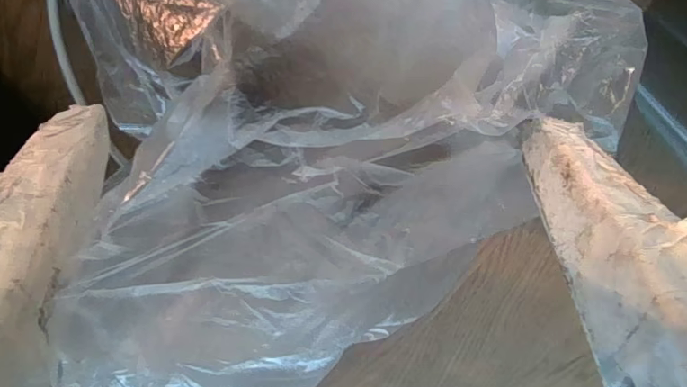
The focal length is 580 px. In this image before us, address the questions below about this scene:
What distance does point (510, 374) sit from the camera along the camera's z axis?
74.3cm

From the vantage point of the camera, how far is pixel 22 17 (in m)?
0.55

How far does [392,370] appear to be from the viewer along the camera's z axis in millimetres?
771

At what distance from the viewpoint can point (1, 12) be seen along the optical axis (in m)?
0.55

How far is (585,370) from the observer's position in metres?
0.72

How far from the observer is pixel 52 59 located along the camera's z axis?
574mm

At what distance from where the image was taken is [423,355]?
74.8 centimetres

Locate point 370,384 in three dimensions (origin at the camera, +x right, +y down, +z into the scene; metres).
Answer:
(0.032, 0.252, 0.791)

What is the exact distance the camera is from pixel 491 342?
0.72 meters

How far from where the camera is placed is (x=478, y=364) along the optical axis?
741 mm

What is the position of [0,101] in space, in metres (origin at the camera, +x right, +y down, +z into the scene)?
(-0.334, -0.089, 0.526)

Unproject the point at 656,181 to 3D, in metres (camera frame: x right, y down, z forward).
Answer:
(0.281, -0.012, 0.567)
